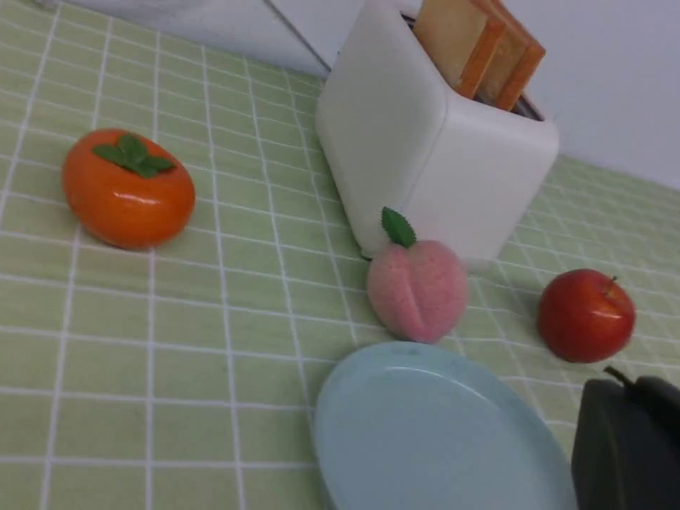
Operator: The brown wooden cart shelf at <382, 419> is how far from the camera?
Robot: not in the image
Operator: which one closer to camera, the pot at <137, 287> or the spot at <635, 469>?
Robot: pot not visible
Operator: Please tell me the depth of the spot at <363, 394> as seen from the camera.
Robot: 41.8 cm
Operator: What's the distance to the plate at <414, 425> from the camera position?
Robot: 41.2 cm
